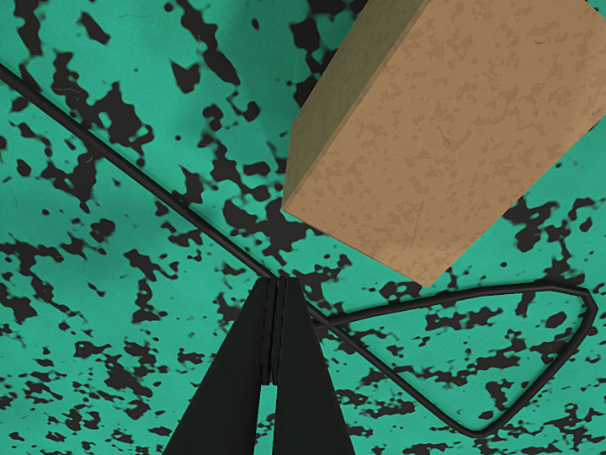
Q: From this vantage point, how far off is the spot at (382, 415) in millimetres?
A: approx. 229 mm
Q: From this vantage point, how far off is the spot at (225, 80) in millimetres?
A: approx. 137 mm
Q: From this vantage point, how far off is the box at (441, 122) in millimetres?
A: approx. 83 mm
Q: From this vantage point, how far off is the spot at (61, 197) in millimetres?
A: approx. 161 mm
